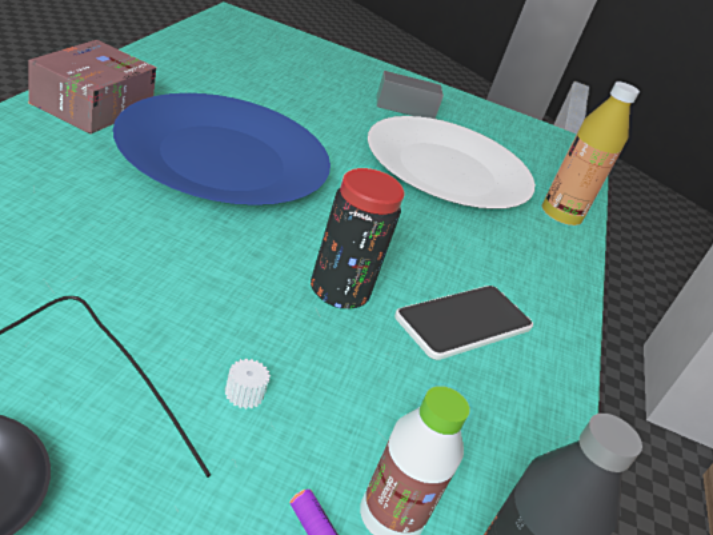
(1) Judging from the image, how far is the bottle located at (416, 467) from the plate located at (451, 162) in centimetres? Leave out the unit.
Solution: 63.2
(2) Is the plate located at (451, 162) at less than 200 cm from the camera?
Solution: Yep
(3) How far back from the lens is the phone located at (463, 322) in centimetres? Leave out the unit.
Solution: 73.1
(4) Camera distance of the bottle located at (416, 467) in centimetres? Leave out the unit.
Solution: 46.9
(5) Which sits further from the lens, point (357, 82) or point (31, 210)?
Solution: point (357, 82)
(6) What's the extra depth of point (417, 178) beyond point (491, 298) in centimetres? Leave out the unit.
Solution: 18.4
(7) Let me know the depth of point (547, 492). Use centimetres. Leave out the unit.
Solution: 41.6
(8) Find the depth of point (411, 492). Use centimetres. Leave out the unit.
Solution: 48.2
